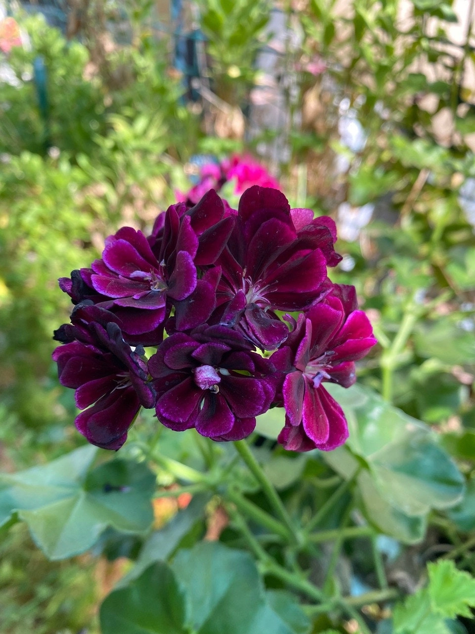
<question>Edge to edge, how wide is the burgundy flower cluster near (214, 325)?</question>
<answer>82mm</answer>
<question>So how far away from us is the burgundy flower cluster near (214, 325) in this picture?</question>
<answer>138mm</answer>
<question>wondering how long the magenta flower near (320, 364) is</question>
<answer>48mm</answer>
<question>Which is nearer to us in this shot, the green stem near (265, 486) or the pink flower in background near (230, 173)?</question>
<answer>the green stem</answer>
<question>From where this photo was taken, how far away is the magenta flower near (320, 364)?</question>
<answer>162mm</answer>
